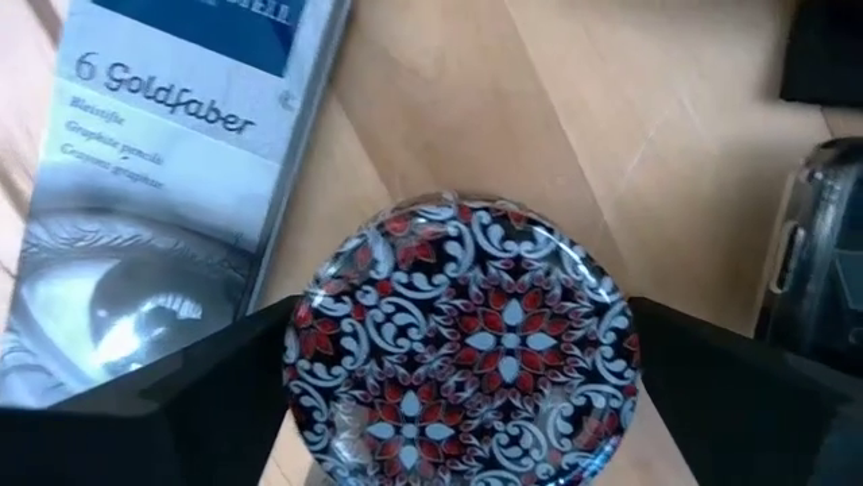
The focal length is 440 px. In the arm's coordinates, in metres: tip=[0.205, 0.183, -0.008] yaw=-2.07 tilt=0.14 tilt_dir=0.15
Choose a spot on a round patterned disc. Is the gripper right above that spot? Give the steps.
Round patterned disc: pixel (459, 354)
Spot straight below the gripper: (470, 319)
Gap right in the image: about -0.002 m
Gap up in the image: about 0.004 m
Image right, in the arm's axes = (cos(yaw), sin(yaw)) = (cos(-2.07), sin(-2.07)) = (-0.479, -0.878)
Image up, in the arm's axes = (-sin(yaw), cos(yaw)) = (0.878, -0.479)
Move = gap right * image right + gap up * image up = -0.002 * (-0.479, -0.878) + 0.004 * (0.878, -0.479) = (0.004, 0.000) m
Goal = tip + move = (0.205, 0.183) + (0.004, 0.000) = (0.209, 0.183) m
Length of the move = sqrt(0.004^2 + 0.000^2) = 0.004 m
Lined up (within 0.02 m)? 0.004 < 0.02, so yes
